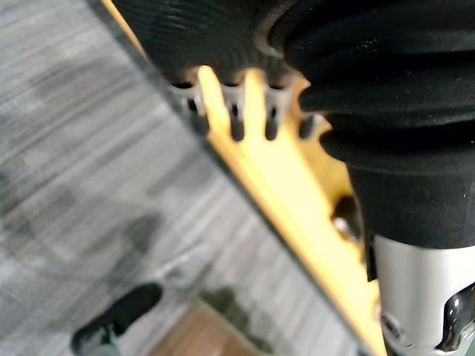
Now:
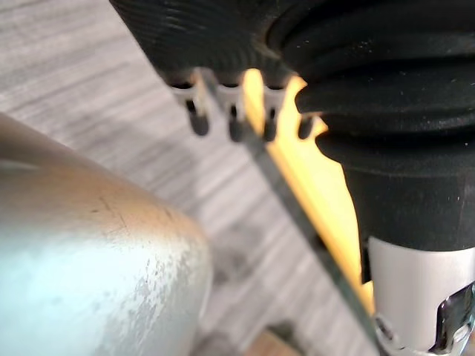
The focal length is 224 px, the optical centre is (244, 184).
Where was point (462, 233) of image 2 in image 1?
on the gripper
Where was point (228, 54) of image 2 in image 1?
on the gripper
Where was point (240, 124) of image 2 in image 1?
on the gripper
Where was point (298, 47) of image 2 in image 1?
on the gripper
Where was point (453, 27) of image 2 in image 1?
on the gripper
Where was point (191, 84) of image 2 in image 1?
on the gripper
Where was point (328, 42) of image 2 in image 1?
on the gripper
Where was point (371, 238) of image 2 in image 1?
on the gripper
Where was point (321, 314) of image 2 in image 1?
[267, 275]
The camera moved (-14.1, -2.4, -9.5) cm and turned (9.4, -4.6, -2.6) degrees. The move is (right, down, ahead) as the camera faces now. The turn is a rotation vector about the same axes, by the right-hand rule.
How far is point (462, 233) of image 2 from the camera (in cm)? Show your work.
In image 1: it moves with the camera, so can't triangulate
Depth by eye ~ 6.3 cm
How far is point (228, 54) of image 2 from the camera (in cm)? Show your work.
In image 1: it moves with the camera, so can't triangulate
Depth by eye ~ 6.8 cm
